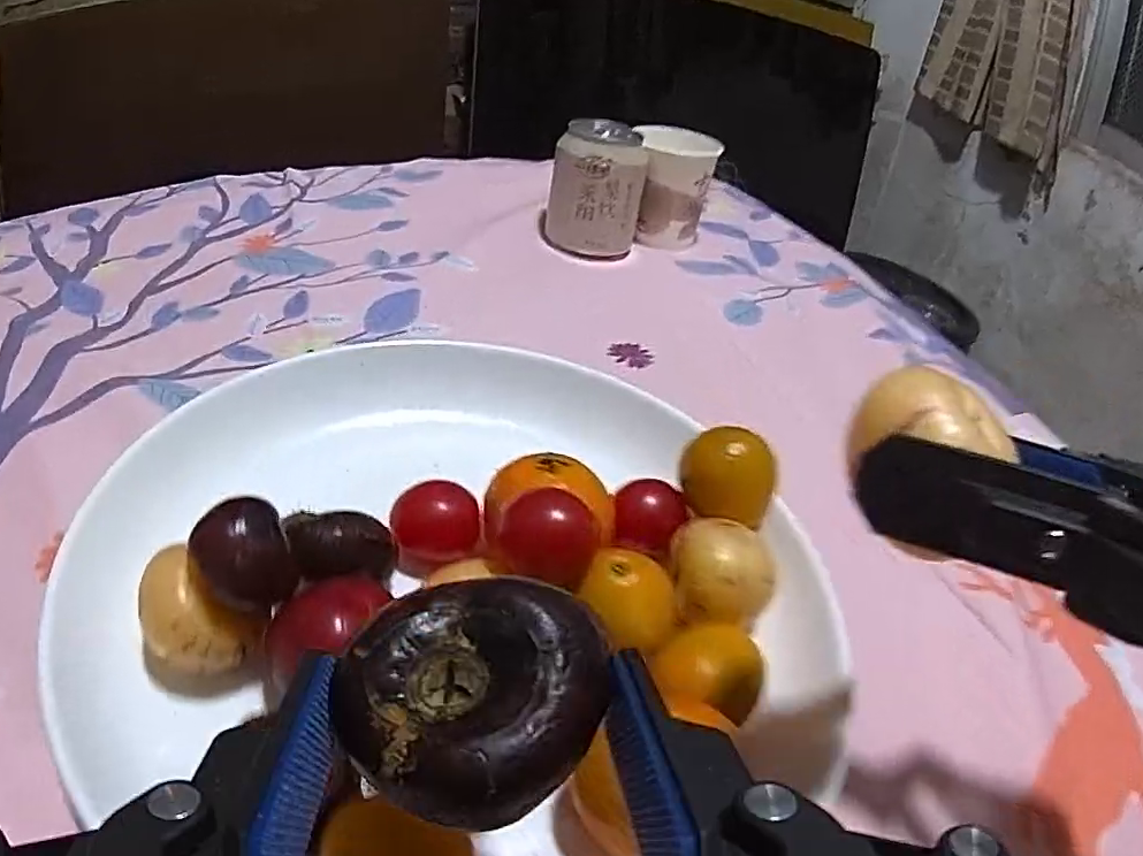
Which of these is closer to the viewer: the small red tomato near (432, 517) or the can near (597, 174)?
Should be the small red tomato.

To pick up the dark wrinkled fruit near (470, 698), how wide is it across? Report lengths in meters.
It measures about 0.045 m.

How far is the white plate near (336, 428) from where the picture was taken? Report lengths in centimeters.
About 28.5 cm from the camera.

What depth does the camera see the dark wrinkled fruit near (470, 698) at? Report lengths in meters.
Roughly 0.106 m from the viewpoint.

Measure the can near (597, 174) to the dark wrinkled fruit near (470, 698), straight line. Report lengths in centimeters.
roughly 41.9 cm

